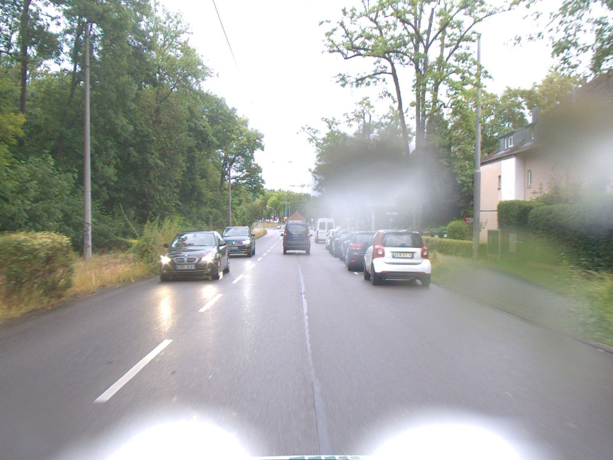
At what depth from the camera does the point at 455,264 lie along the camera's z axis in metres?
17.7

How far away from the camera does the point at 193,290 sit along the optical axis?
15450 millimetres

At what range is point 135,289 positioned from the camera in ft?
52.7

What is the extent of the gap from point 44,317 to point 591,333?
392 inches

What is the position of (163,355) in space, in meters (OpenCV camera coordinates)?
(-1.70, 1.42, 7.36)

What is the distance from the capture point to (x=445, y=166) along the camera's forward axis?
194 ft

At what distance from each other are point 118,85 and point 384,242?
24.7 m

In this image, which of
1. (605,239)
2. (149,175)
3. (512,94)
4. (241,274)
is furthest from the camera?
(512,94)

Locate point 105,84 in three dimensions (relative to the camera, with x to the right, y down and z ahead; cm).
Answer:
(-1150, -793, 3536)

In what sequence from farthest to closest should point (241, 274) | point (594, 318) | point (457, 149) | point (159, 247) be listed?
point (457, 149), point (159, 247), point (241, 274), point (594, 318)

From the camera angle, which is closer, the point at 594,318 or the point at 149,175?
the point at 594,318

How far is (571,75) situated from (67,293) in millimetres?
14768

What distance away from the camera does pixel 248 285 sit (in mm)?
16503

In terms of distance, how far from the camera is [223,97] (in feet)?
251

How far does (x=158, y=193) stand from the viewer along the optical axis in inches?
1745

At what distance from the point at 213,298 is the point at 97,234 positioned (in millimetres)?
22530

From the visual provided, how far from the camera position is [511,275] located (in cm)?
1451

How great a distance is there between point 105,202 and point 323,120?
2835 cm

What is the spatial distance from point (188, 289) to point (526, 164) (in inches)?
1192

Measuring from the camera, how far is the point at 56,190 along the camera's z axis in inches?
1048

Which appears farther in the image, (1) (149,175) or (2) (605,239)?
(1) (149,175)

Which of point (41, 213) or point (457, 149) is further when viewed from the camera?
point (457, 149)

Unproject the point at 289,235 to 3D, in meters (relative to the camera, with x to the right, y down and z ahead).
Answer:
(-0.98, 0.32, 36.01)
